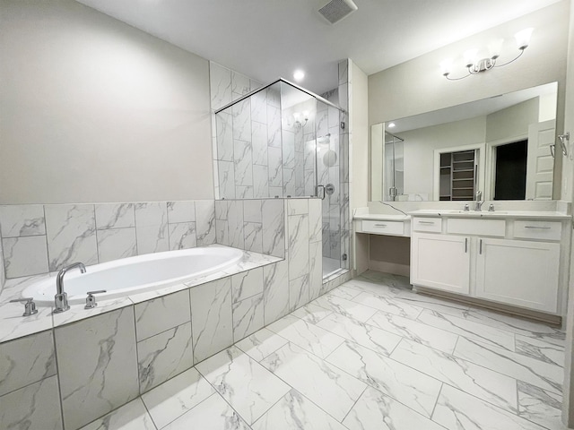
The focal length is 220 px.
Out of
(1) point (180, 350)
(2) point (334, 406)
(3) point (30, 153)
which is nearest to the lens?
(2) point (334, 406)

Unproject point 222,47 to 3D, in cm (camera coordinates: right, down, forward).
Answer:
(-67, -175, 234)

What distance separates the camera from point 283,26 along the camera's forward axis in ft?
6.75

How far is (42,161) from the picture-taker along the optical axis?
5.32 ft

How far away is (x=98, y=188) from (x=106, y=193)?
6 centimetres

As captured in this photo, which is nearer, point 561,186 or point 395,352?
point 395,352

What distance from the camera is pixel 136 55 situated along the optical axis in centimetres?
204

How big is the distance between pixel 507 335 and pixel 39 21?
13.2 ft

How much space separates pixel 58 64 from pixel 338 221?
2911 millimetres

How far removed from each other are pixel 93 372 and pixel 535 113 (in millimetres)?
3605

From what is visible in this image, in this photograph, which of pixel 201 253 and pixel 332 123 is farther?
pixel 332 123

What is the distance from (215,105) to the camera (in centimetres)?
262

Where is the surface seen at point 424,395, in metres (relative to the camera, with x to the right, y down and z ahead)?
(0.70, 0.91, 1.13)

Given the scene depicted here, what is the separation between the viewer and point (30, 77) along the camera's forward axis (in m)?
1.57

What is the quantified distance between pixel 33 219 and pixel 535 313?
3.88 metres

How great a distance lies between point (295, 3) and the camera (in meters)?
1.80

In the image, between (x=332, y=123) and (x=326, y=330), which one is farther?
(x=332, y=123)

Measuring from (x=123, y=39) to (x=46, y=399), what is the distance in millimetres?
2564

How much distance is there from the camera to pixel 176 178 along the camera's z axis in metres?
2.33

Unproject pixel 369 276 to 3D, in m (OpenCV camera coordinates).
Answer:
(1.07, 0.79, 2.88)

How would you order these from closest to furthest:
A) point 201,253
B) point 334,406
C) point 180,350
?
point 334,406 → point 180,350 → point 201,253

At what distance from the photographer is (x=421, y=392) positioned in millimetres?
1146

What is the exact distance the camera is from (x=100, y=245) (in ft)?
6.15
